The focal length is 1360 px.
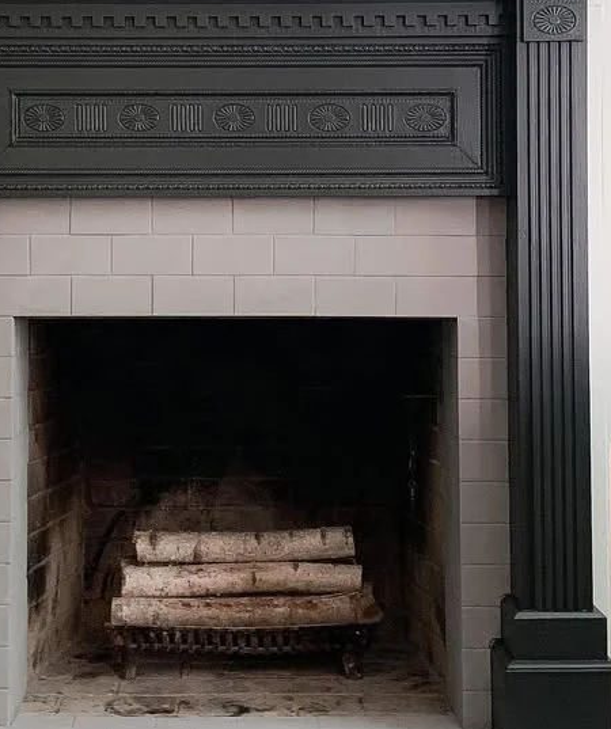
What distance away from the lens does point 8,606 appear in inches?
115

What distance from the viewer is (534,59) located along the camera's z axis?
9.20 feet

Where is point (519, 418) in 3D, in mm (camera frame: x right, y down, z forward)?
(442, 111, 2856)

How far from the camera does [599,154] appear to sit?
9.59 ft

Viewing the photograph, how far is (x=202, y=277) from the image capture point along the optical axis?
9.47 ft

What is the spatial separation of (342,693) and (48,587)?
0.74m

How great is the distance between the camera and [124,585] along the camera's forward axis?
3261mm

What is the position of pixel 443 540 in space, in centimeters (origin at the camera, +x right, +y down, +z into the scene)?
(31, 40, 312)

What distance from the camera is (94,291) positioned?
288 centimetres

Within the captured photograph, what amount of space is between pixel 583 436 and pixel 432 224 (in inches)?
21.3

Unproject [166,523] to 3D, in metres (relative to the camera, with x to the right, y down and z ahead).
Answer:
(-0.36, 0.41, 3.51)

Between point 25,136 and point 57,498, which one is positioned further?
point 57,498

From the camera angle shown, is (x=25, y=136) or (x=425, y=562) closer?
(x=25, y=136)

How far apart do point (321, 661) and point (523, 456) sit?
883 millimetres

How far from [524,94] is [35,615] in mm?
1628

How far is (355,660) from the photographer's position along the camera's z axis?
331 cm

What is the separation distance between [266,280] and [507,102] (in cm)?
63

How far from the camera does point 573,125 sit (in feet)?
9.28

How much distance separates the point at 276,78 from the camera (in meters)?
2.83

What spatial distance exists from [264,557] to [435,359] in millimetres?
635
